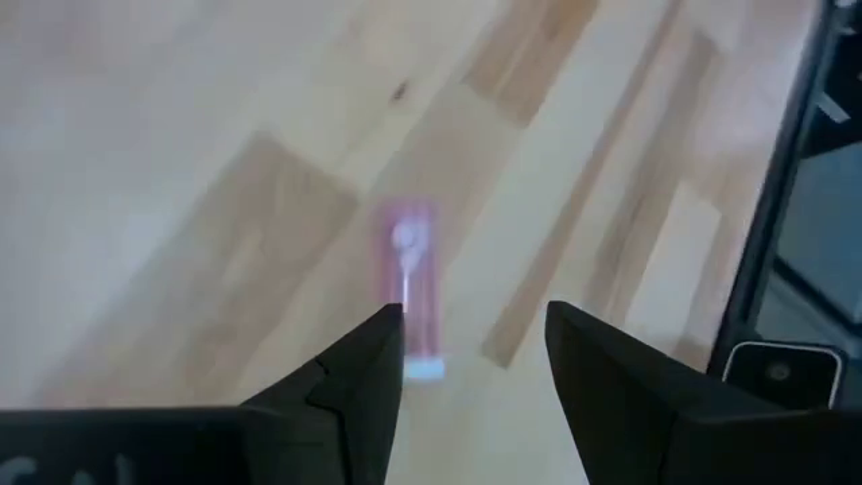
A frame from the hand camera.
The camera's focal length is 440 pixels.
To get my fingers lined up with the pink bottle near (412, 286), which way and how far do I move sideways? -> 1.9 centimeters left
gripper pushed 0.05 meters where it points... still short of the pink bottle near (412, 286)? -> yes
